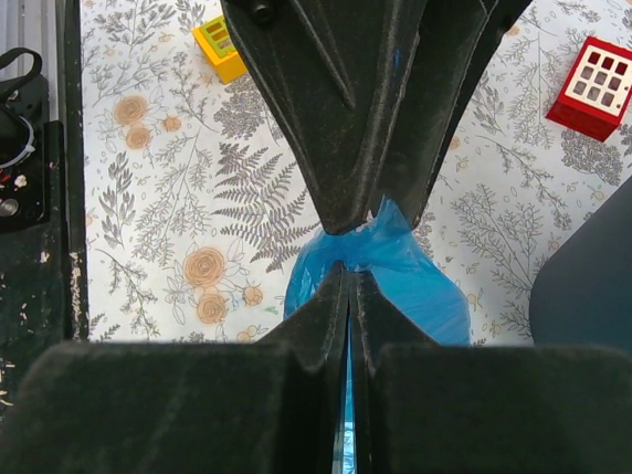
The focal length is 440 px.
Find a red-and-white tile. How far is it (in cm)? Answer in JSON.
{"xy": [597, 86], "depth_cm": 43.4}
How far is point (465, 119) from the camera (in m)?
0.465
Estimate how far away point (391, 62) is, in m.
0.113
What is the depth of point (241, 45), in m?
0.131
